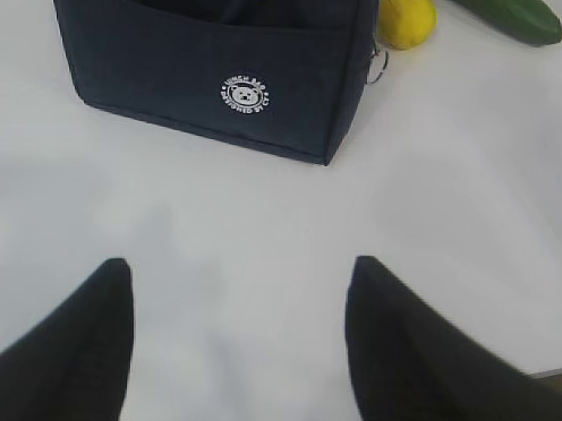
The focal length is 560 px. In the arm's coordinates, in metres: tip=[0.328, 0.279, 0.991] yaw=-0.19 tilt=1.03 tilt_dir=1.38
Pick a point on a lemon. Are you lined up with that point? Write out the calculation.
Lemon: pixel (407, 14)
Going straight down, the gripper lands: below the picture
Error right in the picture ≈ 0.150 m
Error up in the picture ≈ 0.346 m
Picture right, in the arm's axes = (cos(yaw), sin(yaw)) = (cos(-0.19), sin(-0.19)) = (0.982, -0.189)
Picture up, in the arm's axes = (-sin(yaw), cos(yaw)) = (0.189, 0.982)
Move = error right × picture right + error up × picture up = 0.150 × (0.982, -0.189) + 0.346 × (0.189, 0.982) = (0.213, 0.311) m
Target = tip + move = (0.328, 0.279) + (0.213, 0.311) = (0.541, 0.590) m
Distance to move = √(0.213² + 0.311²) = 0.377 m
Lined up (within 0.02 m)? 0.377 ≥ 0.02, so no
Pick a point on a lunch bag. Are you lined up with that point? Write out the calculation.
Lunch bag: pixel (207, 23)
Going straight down, the gripper lands: below the picture
Error right in the picture ≈ -0.017 m
Error up in the picture ≈ 0.232 m
Picture right, in the arm's axes = (cos(yaw), sin(yaw)) = (cos(-0.19), sin(-0.19)) = (0.982, -0.189)
Picture up, in the arm's axes = (-sin(yaw), cos(yaw)) = (0.189, 0.982)
Move = error right × picture right + error up × picture up = -0.017 × (0.982, -0.189) + 0.232 × (0.189, 0.982) = (0.027, 0.231) m
Target = tip + move = (0.328, 0.279) + (0.027, 0.231) = (0.355, 0.510) m
Distance to move = √(0.027² + 0.231²) = 0.233 m
Lined up (within 0.02 m)? 0.233 ≥ 0.02, so no
